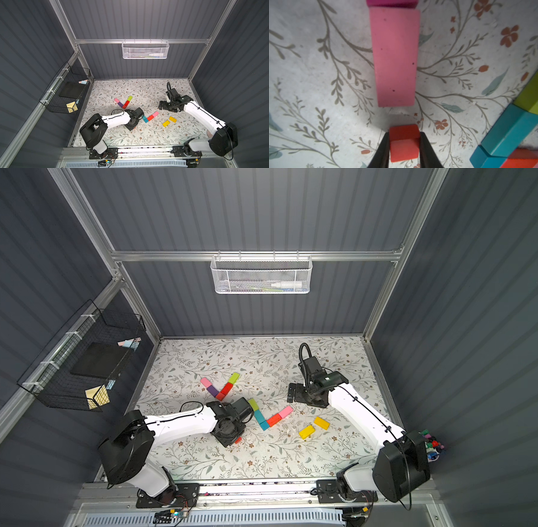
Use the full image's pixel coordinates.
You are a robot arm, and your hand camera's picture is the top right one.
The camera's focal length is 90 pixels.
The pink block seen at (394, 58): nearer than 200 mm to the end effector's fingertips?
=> Yes
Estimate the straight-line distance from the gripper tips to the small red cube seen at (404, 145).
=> 0.8 cm
